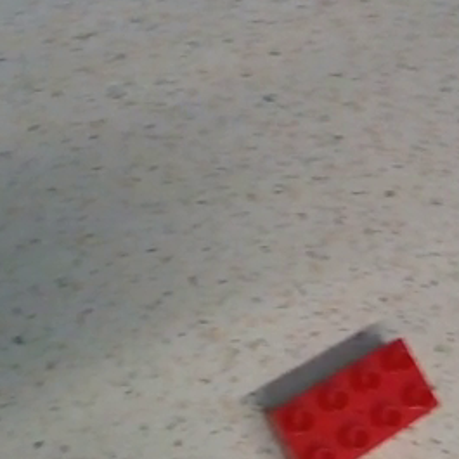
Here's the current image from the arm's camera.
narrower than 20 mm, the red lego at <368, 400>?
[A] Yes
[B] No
B
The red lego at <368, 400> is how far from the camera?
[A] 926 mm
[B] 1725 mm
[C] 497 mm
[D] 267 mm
D
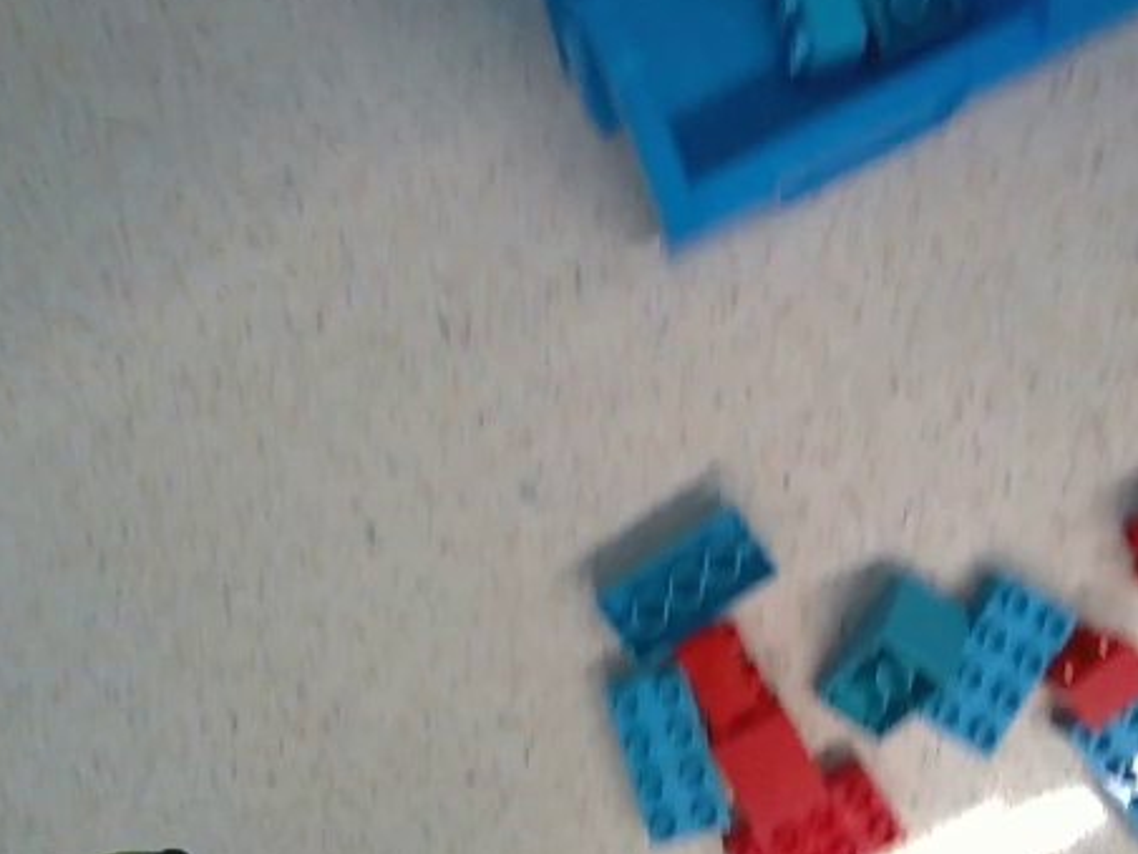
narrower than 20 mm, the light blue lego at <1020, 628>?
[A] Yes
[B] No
B
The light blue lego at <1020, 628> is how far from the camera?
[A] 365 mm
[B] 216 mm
A
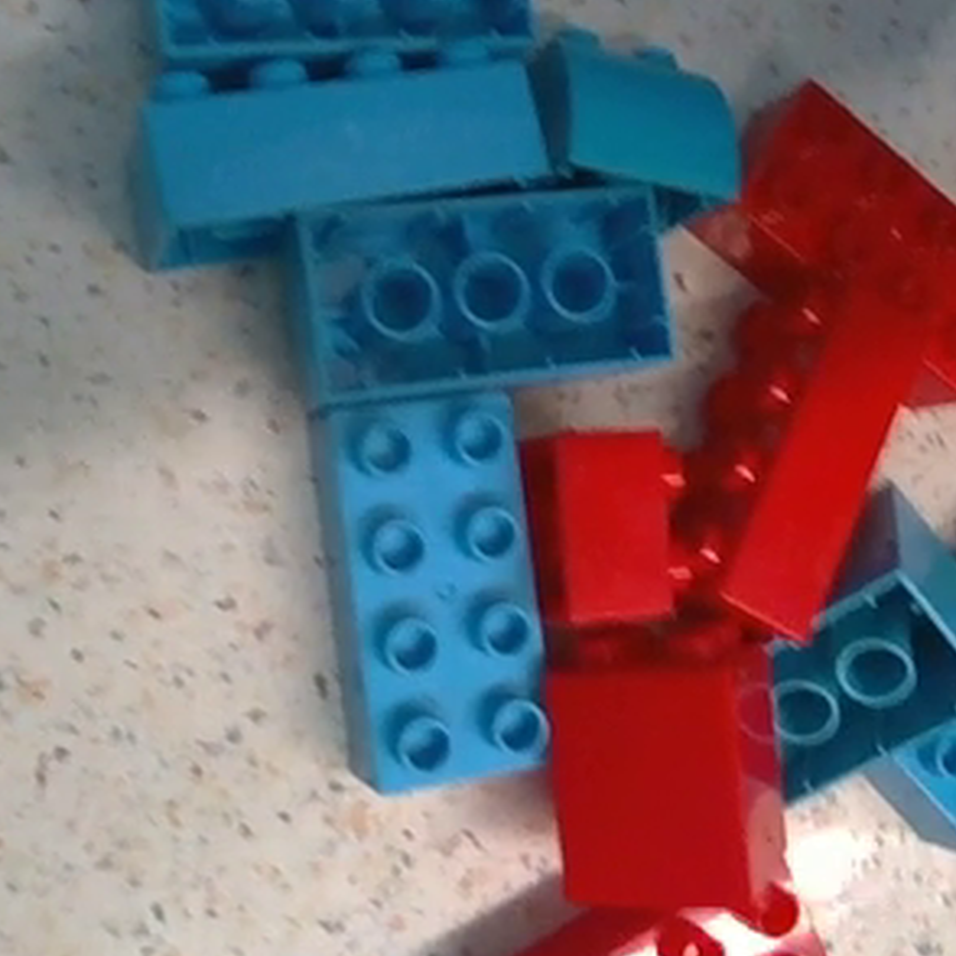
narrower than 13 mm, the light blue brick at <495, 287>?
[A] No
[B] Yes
A
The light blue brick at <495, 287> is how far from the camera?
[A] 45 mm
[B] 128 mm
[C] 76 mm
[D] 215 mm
D
